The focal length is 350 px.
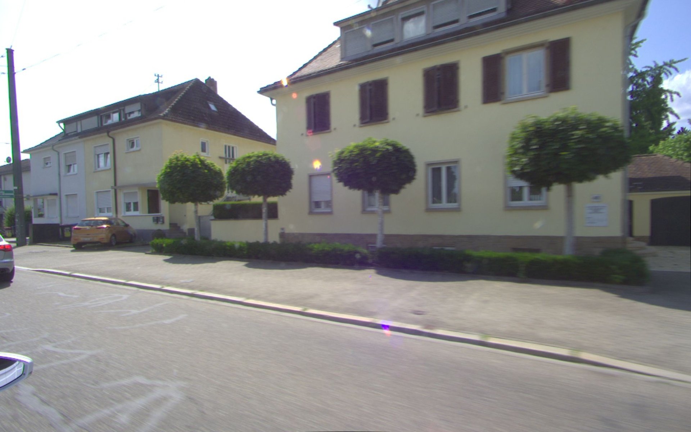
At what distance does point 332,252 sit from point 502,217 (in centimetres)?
536

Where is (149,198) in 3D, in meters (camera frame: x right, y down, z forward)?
(-11.86, -1.38, 21.29)

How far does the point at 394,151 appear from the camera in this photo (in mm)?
9831

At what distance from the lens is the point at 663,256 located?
12.8 meters

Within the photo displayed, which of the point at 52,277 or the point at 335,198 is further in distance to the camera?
the point at 335,198

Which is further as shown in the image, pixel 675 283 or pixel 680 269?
pixel 680 269

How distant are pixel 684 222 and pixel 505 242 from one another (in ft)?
35.4

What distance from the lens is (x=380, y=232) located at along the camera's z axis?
10605 millimetres

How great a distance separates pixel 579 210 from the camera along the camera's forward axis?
983 cm

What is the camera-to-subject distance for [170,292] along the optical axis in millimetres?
7614

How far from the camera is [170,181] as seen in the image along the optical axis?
536 inches

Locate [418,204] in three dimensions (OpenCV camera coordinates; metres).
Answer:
(2.52, -0.60, 12.25)

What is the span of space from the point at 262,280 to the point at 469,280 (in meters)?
4.78

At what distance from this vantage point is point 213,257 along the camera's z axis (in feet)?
41.6

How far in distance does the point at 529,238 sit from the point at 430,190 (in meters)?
3.43

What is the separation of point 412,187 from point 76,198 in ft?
82.8

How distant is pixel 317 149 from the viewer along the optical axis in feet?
47.2

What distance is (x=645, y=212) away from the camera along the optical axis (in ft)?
52.4

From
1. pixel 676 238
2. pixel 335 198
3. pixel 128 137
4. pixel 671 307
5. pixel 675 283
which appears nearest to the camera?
pixel 671 307

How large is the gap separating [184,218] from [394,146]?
15.9m

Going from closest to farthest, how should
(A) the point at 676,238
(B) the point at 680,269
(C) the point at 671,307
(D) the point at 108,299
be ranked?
(C) the point at 671,307
(D) the point at 108,299
(B) the point at 680,269
(A) the point at 676,238

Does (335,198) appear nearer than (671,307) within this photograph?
No

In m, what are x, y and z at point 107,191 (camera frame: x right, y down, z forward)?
(-15.65, -1.97, 23.16)
